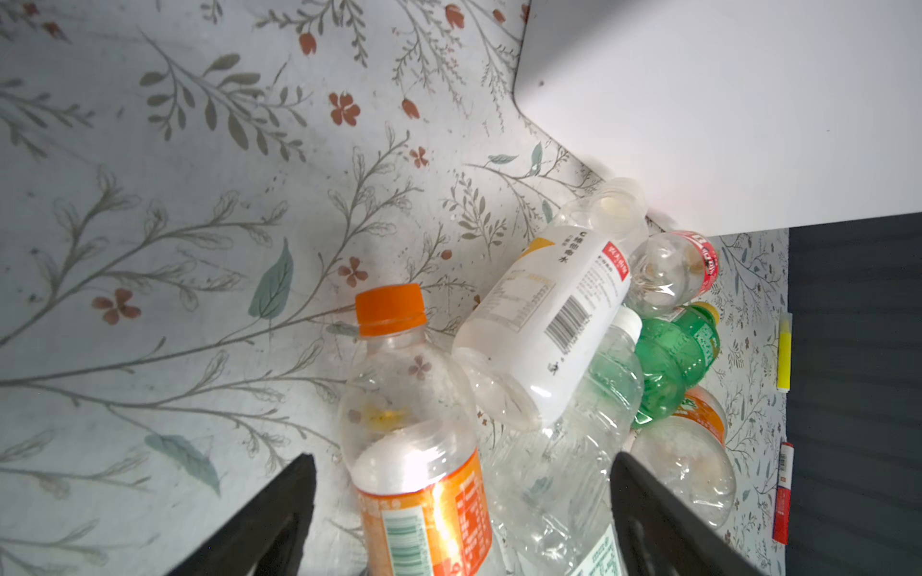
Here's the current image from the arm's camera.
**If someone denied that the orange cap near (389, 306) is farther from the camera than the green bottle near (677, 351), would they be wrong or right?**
right

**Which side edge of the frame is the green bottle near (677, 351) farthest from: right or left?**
left

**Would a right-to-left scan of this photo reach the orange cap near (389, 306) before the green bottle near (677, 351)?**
no

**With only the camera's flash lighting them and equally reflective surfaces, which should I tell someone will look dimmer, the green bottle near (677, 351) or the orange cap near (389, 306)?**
the green bottle

